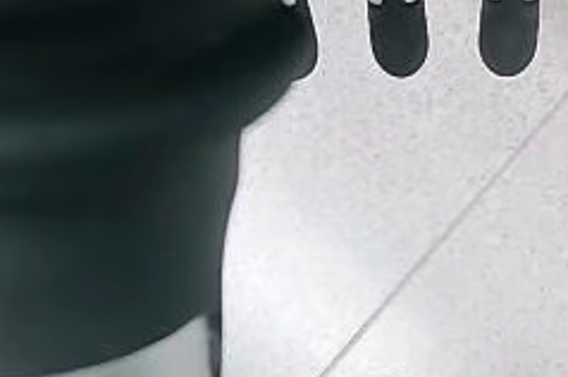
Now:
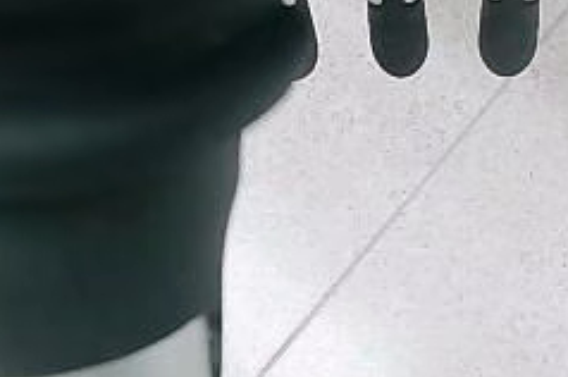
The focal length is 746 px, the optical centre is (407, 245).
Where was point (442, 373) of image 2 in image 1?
[521, 368]
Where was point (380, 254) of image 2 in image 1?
[458, 242]
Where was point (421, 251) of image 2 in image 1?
[500, 241]
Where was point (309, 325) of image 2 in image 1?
[383, 315]
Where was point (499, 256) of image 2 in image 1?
out of view
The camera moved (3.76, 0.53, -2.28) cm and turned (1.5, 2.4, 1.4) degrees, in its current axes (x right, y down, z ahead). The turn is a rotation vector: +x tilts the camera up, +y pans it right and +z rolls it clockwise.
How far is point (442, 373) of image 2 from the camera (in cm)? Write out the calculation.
In image 1: (521, 368)
Lens distortion: small
With the camera's turn undone = (521, 368) rotated by (-1.5, -2.4, -1.4) degrees = (493, 385)
Shift in x = 493 - 442 = 51 px
Pixels from centre = 493 - 407 = 86 px
Depth = (focal length * move right - pixels from centre * move ahead) / shift = (746 * 3.76 - 86 * (-2.28)) / 51 = (2804.96 - (-196.08)) / 51 = 3001.04 / 51 = 58.8 cm
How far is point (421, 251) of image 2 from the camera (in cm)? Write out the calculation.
In image 1: (500, 241)
Lens distortion: small
With the camera's turn undone = (500, 241) rotated by (-1.5, -2.4, -1.4) degrees = (469, 259)
Shift in x = 469 - 421 = 48 px
Pixels from centre = 469 - 407 = 62 px
Depth = (focal length * move right - pixels from centre * move ahead) / shift = (746 * 3.76 - 62 * (-2.28)) / 48 = (2804.96 - (-141.36)) / 48 = 2946.32 / 48 = 61.4 cm
